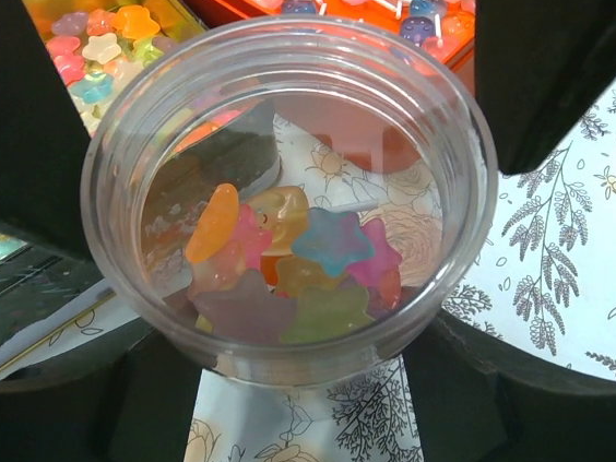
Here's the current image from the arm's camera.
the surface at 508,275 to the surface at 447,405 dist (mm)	108
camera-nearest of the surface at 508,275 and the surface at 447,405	surface at 447,405
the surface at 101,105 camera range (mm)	223
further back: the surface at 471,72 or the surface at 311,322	surface at 471,72
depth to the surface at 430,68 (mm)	75
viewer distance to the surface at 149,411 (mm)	91
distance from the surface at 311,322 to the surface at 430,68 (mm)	55
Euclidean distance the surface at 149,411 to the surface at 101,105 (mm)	184
